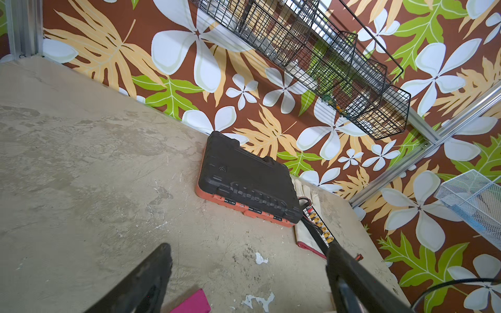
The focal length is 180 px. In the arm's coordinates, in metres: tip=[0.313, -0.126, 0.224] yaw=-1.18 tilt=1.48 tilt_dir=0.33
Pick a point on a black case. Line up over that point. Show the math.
Black case: pixel (248, 178)
Going straight down, the gripper lands: below the image
Gap right in the image: about 0.092 m
Gap up in the image: about 0.264 m
Image right, in the arm's axes = (cos(yaw), sin(yaw)) = (cos(-1.18), sin(-1.18)) = (0.381, -0.925)
Image up, in the arm's axes = (-sin(yaw), cos(yaw)) = (0.925, 0.381)
Move = gap right * image right + gap up * image up = 0.092 * (0.381, -0.925) + 0.264 * (0.925, 0.381) = (0.279, 0.015) m
Goal = tip + move = (0.313, -0.126) + (0.279, 0.015) = (0.592, -0.111) m
Distance to move = sqrt(0.279^2 + 0.015^2) = 0.279 m
Lined up before the move (within 0.02 m)? 0.279 >= 0.02, so no
